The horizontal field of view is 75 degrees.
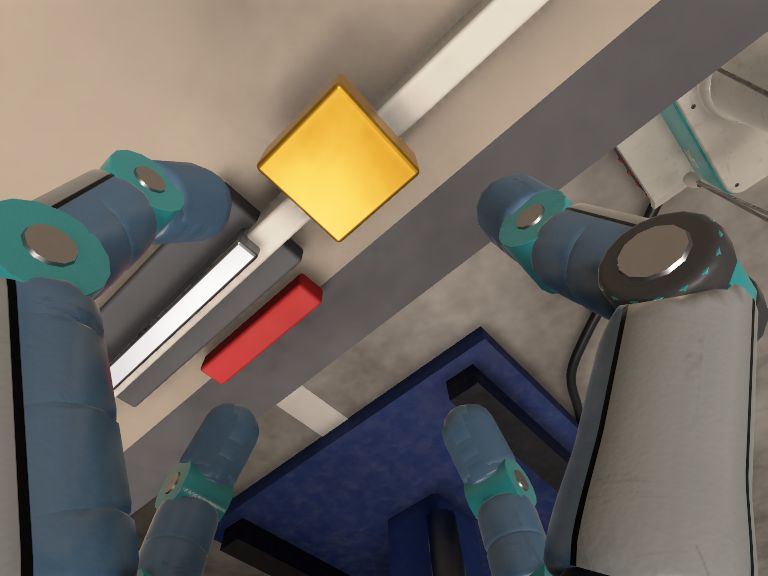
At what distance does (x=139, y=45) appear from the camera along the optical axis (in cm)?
19.9

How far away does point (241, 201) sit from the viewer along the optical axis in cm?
22.8

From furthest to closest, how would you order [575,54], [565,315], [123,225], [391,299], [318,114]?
1. [565,315]
2. [391,299]
3. [575,54]
4. [318,114]
5. [123,225]

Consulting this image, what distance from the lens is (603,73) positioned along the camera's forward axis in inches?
8.26

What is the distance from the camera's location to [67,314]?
0.055 meters

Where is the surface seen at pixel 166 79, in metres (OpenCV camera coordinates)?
(-0.089, -0.085, 0.205)

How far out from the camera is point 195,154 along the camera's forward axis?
0.222m

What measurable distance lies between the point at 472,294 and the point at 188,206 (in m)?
1.344

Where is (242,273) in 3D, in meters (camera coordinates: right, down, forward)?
(-0.065, -0.007, 0.232)

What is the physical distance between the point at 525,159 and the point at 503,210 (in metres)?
0.146

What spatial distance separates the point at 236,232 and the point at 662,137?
42.94 inches

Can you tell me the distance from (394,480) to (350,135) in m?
1.706

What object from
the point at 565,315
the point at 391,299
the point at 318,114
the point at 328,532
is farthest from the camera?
the point at 328,532

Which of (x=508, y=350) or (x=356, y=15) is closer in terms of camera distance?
(x=356, y=15)

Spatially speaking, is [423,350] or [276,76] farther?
[423,350]

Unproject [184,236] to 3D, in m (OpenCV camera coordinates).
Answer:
(-0.038, -0.010, 0.096)

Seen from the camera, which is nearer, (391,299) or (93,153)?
(93,153)

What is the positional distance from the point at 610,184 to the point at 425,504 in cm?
121.4

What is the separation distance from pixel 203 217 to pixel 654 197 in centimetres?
122.7

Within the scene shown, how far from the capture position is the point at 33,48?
7.79 inches

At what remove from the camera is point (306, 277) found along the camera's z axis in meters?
0.254

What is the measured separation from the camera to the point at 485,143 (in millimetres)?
224

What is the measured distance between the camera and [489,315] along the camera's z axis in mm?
1446
